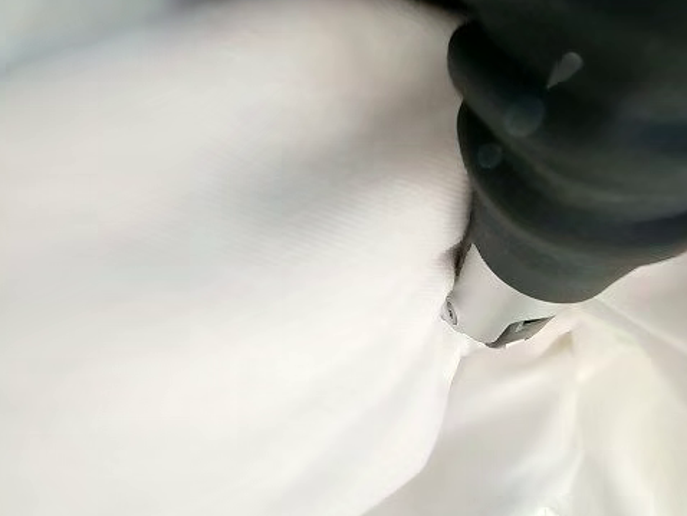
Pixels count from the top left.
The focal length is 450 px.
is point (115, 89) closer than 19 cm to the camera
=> yes
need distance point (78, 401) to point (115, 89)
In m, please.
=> about 0.065 m
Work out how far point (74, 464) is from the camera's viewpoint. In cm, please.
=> about 10.6 cm
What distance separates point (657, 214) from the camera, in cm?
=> about 7.2 cm
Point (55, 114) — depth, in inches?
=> about 3.2 in
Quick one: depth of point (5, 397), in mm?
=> about 98 mm
